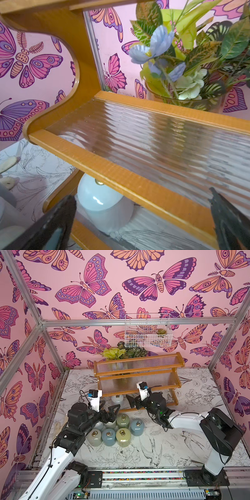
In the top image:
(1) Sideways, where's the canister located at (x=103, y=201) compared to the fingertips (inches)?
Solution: Left: 2.1 in.
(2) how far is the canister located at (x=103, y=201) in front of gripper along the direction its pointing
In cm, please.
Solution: 6.1 cm.
